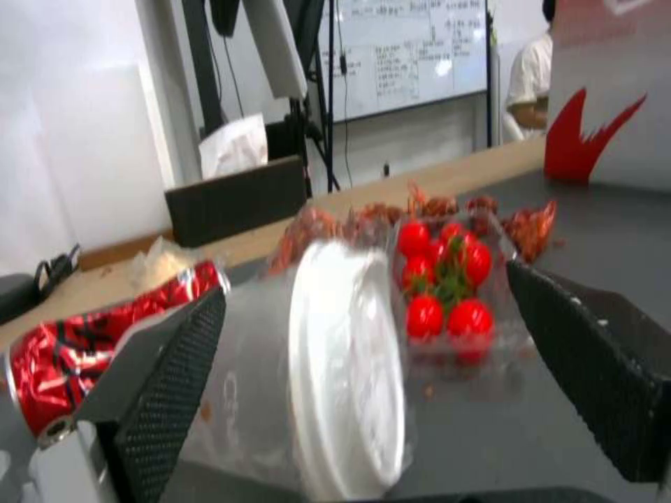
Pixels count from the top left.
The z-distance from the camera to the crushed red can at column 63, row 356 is 8 in.
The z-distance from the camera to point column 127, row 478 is 3 in.
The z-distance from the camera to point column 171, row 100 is 27 in.
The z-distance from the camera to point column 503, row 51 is 106 in.
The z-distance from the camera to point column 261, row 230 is 22 in.
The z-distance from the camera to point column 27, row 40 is 20 in.
